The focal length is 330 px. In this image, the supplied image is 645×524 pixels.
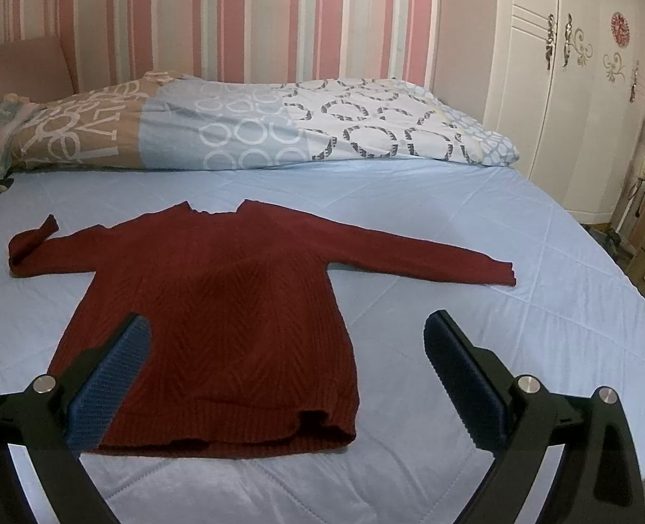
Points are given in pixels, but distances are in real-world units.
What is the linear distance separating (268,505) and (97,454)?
7.66 inches

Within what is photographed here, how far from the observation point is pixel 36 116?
0.795 meters

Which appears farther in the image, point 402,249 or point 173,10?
point 173,10

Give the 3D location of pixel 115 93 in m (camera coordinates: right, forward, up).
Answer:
(-0.863, 1.071, 0.695)

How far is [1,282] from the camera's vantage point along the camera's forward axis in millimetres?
418

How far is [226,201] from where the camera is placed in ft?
2.413

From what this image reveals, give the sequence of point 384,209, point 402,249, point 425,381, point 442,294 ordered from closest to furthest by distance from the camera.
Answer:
point 425,381 → point 442,294 → point 402,249 → point 384,209

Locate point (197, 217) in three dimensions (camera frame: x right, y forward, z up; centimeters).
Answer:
(-25.9, 65.5, 9.0)

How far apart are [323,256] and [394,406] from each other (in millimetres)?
296

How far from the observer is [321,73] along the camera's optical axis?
1597 mm

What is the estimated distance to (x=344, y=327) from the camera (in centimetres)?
45.7

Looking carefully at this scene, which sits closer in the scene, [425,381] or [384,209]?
[425,381]

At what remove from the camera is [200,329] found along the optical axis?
430mm

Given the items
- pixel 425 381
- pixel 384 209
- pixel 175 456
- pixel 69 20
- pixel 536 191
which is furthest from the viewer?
pixel 69 20

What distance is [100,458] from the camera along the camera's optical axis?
0.261 metres

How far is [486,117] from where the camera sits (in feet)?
4.138

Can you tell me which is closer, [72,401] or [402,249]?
[72,401]

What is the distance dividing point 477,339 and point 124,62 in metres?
2.011

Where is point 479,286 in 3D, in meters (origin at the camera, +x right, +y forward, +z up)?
(0.288, 0.563, -0.051)

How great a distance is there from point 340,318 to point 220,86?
1.098 m

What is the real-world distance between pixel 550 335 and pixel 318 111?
0.894 meters

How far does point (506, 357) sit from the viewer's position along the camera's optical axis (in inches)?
17.00

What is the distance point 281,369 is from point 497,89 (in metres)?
1.443
